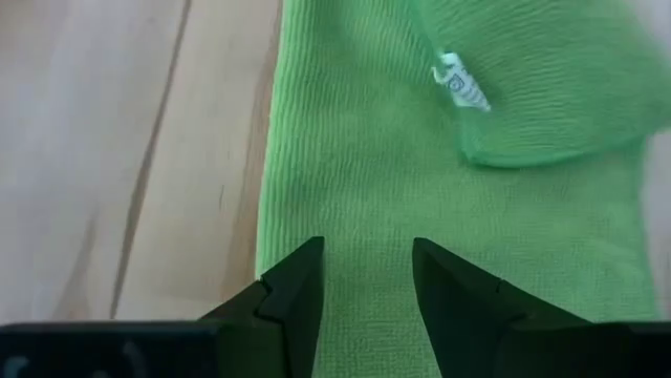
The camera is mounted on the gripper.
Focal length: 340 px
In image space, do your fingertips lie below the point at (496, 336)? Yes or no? No.
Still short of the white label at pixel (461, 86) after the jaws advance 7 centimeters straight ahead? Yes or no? No.
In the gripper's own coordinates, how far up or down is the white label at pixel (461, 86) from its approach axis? Up 4.9 centimeters.
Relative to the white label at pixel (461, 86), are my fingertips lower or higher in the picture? Lower.
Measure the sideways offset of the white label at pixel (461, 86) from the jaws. Right 3.6 centimeters.
